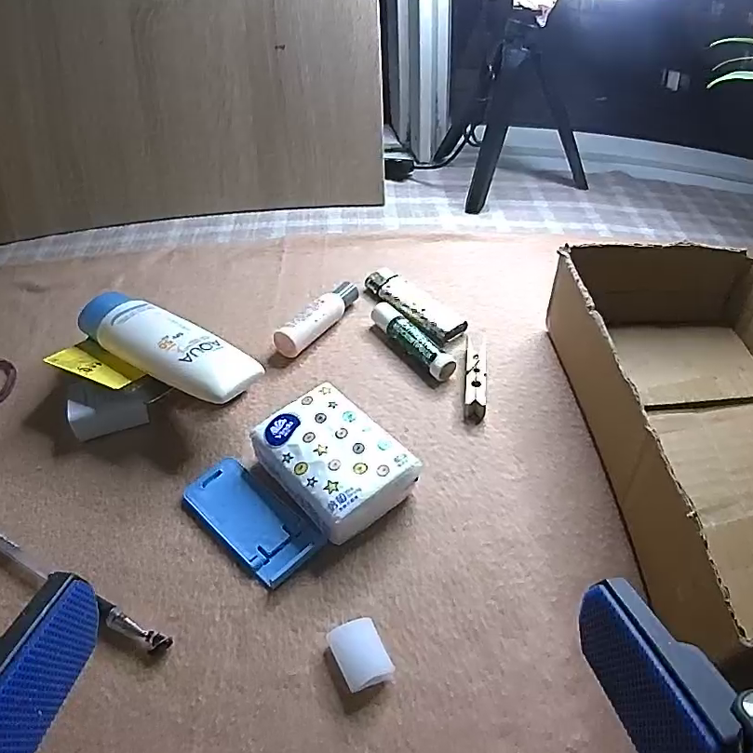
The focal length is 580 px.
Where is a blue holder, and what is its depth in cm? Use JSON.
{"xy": [246, 531], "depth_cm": 27.6}
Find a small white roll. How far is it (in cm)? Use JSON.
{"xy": [359, 654], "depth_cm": 22.5}
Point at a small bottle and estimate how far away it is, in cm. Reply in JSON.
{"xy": [311, 324], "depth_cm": 35.9}
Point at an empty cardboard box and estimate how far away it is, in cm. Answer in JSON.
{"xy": [734, 438], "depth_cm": 28.9}
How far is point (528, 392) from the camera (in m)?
0.330
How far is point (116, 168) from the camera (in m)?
0.470
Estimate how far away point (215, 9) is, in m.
0.381
